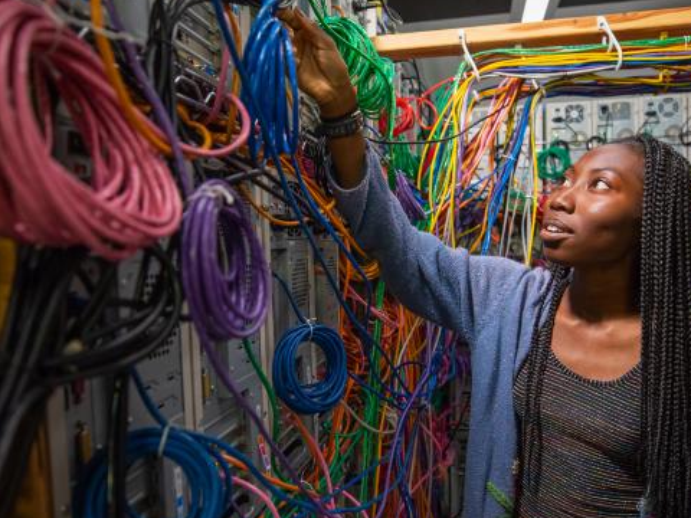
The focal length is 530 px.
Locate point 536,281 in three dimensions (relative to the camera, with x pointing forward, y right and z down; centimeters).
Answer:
(129, 47, 6)

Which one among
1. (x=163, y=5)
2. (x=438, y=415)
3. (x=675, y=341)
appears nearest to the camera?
(x=163, y=5)

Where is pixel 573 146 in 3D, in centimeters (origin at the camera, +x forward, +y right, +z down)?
(282, 121, -59)

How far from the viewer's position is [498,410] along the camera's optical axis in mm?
1199

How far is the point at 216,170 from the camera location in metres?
0.87

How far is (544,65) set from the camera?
5.24 ft

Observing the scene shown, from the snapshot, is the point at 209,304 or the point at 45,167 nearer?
the point at 45,167

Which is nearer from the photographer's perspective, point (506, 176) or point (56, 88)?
point (56, 88)

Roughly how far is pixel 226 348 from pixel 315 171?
1.60 ft

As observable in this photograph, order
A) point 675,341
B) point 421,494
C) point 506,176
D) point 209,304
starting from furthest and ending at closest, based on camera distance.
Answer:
point 421,494
point 506,176
point 675,341
point 209,304

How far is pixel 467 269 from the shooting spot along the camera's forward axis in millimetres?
1282

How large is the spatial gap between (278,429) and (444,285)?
0.51 m

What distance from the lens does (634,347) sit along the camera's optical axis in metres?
1.16

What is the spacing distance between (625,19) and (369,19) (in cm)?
87

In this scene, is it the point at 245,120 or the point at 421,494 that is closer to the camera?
the point at 245,120

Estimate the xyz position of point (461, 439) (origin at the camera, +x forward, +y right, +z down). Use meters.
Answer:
(2.81, 0.63, 0.98)

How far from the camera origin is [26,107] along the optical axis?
1.29ft

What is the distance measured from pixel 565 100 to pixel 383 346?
1.88 metres

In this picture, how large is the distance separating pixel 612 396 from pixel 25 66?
1.15 meters

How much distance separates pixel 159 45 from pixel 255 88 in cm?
17

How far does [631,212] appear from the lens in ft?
3.78

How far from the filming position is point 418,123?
215cm

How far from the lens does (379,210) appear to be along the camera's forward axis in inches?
42.5
